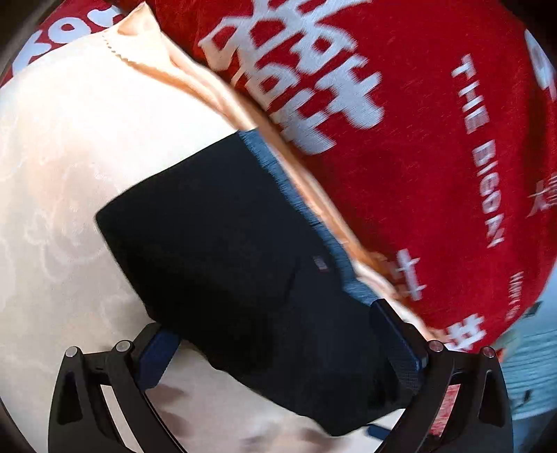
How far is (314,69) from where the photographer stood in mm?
143

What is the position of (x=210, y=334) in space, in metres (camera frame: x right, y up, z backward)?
(-0.046, -0.064, -0.127)

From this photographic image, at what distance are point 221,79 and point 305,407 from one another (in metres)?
0.353

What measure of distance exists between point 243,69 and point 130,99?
0.105 metres

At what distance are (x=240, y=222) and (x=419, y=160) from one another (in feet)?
0.615

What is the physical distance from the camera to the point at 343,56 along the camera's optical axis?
0.129 meters

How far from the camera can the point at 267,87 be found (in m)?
0.161

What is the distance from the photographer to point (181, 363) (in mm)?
120

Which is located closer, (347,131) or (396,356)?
(396,356)

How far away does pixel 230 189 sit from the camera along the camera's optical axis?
0.500 feet

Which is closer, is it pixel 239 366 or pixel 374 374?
pixel 239 366

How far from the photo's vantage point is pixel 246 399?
14.6cm

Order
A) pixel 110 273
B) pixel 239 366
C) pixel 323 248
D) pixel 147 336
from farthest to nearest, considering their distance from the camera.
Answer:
pixel 323 248
pixel 239 366
pixel 110 273
pixel 147 336

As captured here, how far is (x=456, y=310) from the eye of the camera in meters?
0.330

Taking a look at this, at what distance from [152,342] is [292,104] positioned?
0.656 feet

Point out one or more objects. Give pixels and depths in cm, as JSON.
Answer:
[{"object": "pants", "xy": [243, 251], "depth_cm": 15.1}]

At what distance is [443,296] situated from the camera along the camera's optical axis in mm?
308

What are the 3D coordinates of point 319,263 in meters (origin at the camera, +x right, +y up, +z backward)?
(0.038, -0.027, -0.211)
